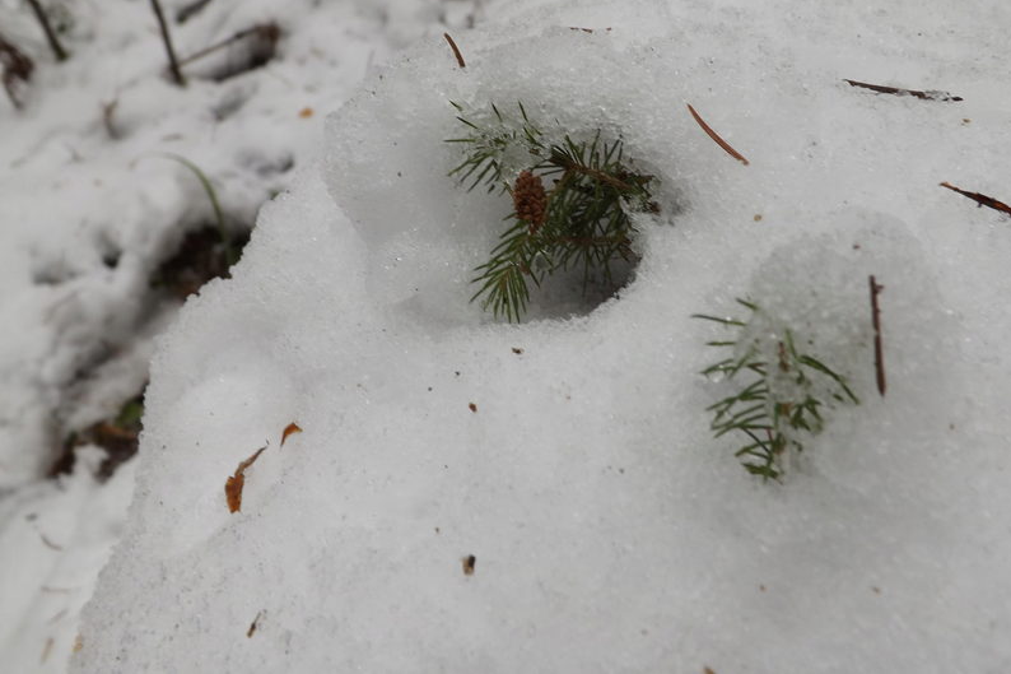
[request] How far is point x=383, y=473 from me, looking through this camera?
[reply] 28.8 centimetres
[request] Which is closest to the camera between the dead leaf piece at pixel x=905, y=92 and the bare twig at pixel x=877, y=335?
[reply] the bare twig
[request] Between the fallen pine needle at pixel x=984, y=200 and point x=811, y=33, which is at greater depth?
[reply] point x=811, y=33
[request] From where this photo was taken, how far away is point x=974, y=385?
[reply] 25.2 centimetres
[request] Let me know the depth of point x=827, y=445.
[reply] 24.8 centimetres
